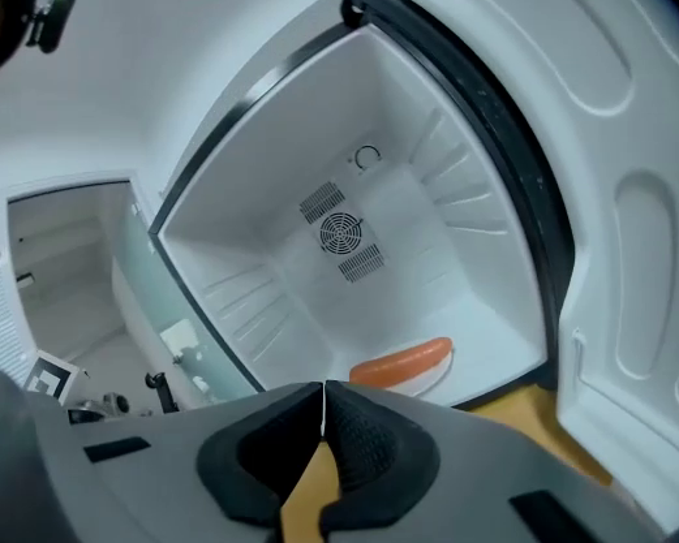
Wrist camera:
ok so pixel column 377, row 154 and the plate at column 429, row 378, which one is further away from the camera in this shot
Pixel column 377, row 154.
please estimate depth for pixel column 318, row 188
389 mm.
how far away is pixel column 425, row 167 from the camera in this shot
276 mm.
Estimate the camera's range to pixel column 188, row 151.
1003 mm.
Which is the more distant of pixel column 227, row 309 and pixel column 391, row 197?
Pixel column 391, row 197.
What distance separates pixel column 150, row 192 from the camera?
995 mm.
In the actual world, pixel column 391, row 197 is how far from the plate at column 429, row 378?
322 mm.
